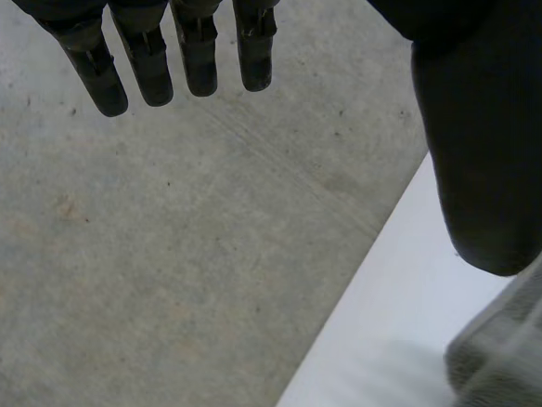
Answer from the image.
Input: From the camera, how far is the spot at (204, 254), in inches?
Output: The camera is separated from the spot at (204, 254) by 21.2 inches.
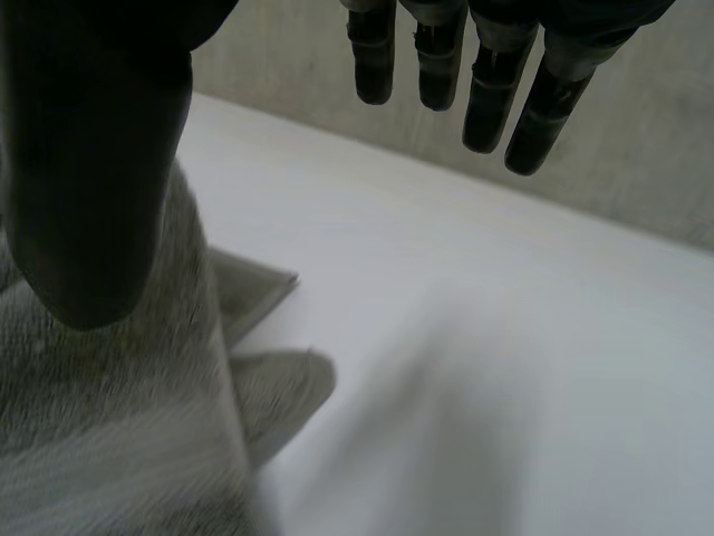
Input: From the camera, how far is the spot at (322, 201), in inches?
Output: The camera is separated from the spot at (322, 201) by 20.0 inches.
